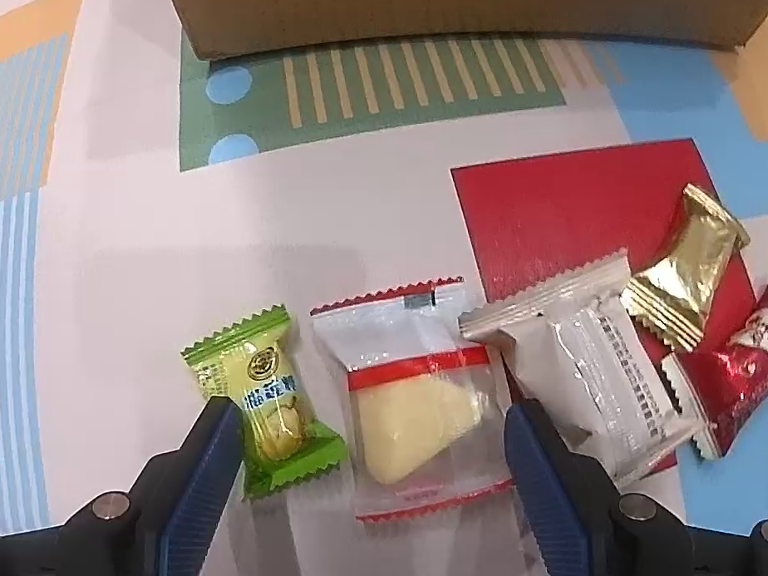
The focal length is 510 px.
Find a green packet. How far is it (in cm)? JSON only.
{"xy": [243, 362], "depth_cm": 12.6}
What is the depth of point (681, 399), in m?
0.12
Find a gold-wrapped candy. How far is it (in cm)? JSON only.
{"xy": [668, 298], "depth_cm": 13.0}
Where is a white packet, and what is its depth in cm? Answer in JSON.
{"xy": [567, 336], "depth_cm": 11.1}
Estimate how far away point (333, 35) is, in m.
0.16
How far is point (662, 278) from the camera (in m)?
0.13
